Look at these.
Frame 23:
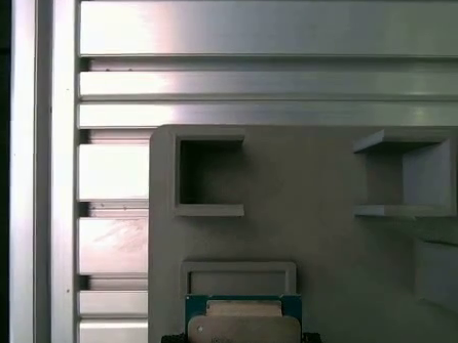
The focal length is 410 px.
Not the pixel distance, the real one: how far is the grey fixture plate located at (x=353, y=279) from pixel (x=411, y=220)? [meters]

Just about 0.044 metres.

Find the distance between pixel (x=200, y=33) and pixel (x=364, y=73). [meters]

Estimated: 0.094 metres.

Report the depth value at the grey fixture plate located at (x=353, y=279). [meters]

It's about 0.214 metres away.

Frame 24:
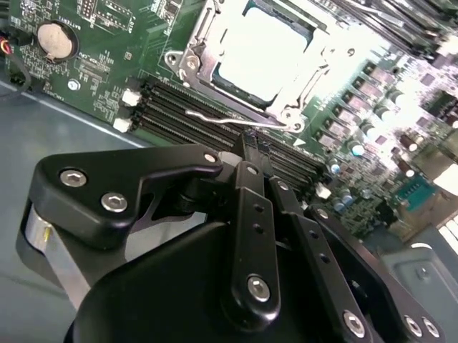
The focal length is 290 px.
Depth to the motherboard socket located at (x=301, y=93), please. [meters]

0.180 metres.

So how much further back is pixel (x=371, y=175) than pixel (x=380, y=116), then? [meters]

Something like 0.032 metres.

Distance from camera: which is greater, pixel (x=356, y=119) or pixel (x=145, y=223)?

Pixel (x=356, y=119) is the farther one.

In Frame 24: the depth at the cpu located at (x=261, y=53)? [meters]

It's 0.166 metres away.

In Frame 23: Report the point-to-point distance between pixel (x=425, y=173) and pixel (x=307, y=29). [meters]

About 0.100 metres, straight-line.

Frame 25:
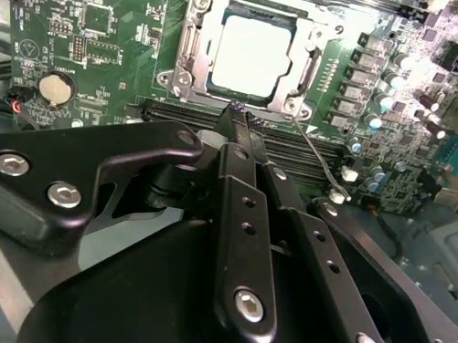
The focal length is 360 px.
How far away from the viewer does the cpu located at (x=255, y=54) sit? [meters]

0.211 metres, roughly.

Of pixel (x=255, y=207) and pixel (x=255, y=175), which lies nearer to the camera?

The closer one is pixel (x=255, y=207).

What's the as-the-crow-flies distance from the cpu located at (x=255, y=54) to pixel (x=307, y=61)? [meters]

Looks like 0.032 metres.

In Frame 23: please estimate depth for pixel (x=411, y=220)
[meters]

Its depth is about 0.218 metres.

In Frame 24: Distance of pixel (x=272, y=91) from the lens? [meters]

About 0.178 metres from the camera.

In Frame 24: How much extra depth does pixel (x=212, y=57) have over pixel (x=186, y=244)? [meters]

Just about 0.094 metres.

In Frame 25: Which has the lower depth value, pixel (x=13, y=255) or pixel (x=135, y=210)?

Pixel (x=13, y=255), by the look of it.

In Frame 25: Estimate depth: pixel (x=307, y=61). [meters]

Estimated at 0.215 metres.

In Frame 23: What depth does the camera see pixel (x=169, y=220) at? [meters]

0.213 metres, roughly.

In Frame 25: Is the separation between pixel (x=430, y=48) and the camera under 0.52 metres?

yep

